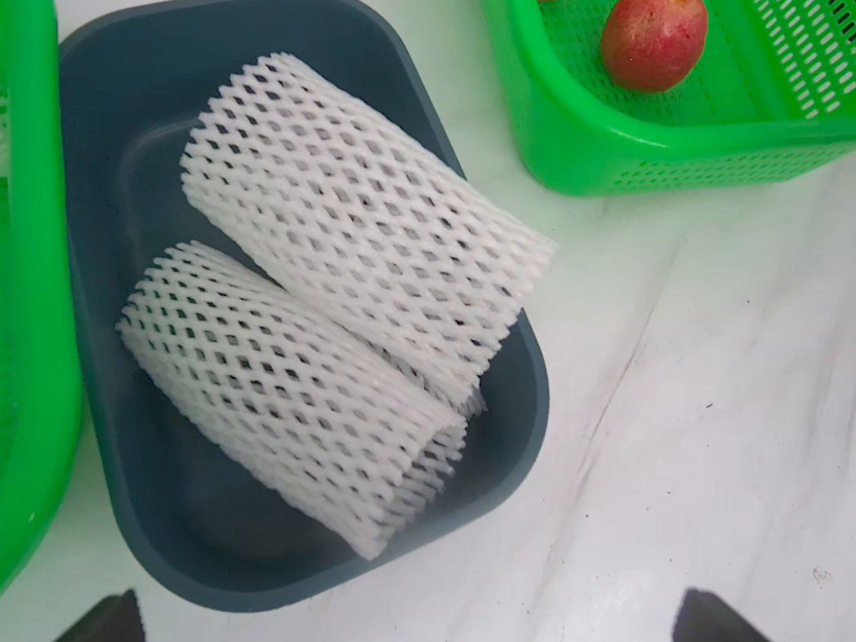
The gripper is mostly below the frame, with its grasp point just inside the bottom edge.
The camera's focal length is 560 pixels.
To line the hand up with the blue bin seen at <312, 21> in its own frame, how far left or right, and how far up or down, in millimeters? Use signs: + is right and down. -49, -82
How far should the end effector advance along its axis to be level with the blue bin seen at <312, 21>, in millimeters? 245
